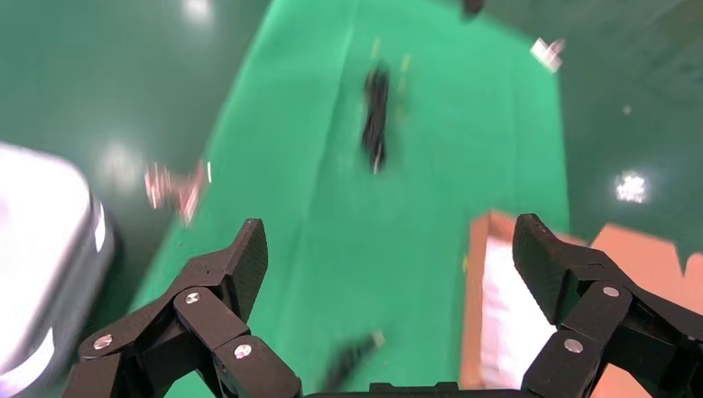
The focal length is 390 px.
(1) what's the real distance the surface at (557, 222) to the surface at (99, 73)
Measure in centimeters.
Solution: 65.5 cm
(2) How far from the camera would you say the surface at (630, 245) is (centimeters)?
Solution: 53.9 cm
(3) Report the point-to-point distance between the surface at (211, 57) and the surface at (134, 137). Measure in centimeters.
Solution: 14.9 cm
